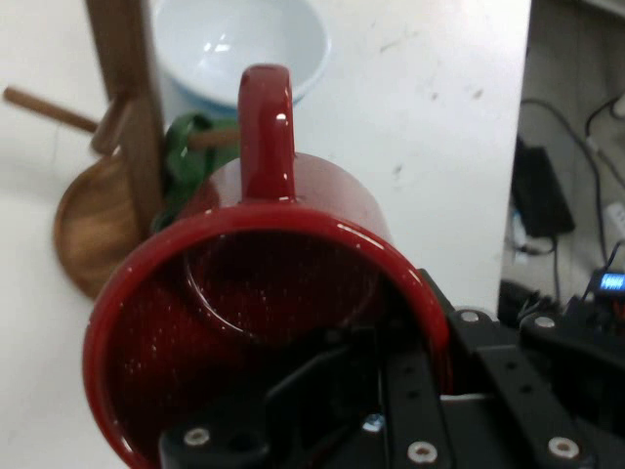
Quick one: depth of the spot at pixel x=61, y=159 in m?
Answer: It's about 0.489 metres away.
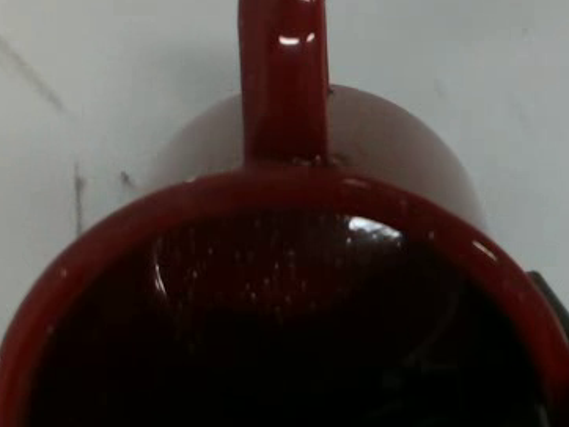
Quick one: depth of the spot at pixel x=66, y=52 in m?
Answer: It's about 0.297 metres away.
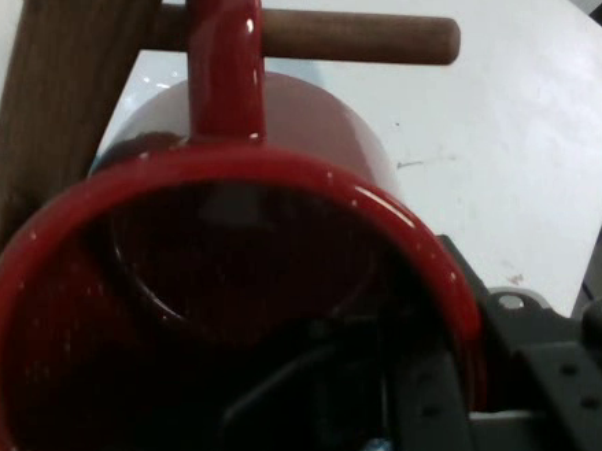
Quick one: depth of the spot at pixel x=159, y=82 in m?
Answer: It's about 0.490 metres away.
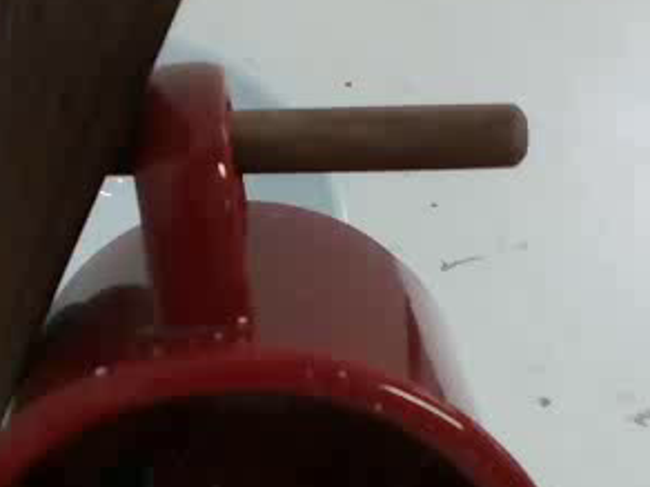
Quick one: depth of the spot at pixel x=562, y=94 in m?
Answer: It's about 0.715 metres away.
